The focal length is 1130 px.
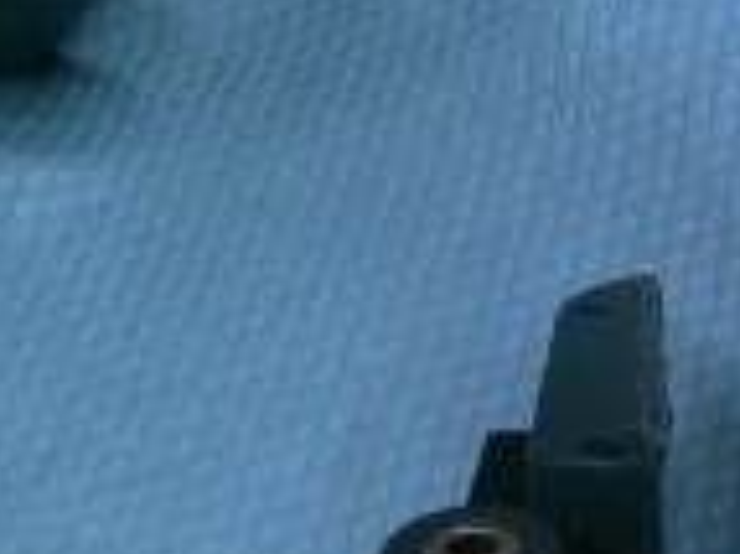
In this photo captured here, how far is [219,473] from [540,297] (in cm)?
3.8

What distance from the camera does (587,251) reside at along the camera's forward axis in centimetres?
10.9

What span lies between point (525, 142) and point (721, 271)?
0.117 feet

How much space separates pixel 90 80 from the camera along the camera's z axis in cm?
15.1

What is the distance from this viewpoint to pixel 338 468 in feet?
0.337

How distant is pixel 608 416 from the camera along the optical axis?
7.3cm

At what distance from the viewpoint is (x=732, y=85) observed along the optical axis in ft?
0.403

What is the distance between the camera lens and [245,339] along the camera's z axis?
12.8 cm

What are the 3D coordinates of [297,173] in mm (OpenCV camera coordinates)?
(-7, -11, 126)

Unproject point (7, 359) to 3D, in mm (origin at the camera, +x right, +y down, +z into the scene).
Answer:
(-37, 9, 134)

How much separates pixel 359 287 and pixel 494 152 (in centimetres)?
2.7

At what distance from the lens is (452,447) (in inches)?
3.95

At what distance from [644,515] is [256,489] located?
5.2 cm

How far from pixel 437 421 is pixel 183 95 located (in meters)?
0.057

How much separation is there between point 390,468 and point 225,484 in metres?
0.023

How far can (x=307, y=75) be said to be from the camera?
0.442ft

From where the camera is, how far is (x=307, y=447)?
0.364 ft

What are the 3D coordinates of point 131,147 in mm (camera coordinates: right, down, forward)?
(-26, -15, 141)
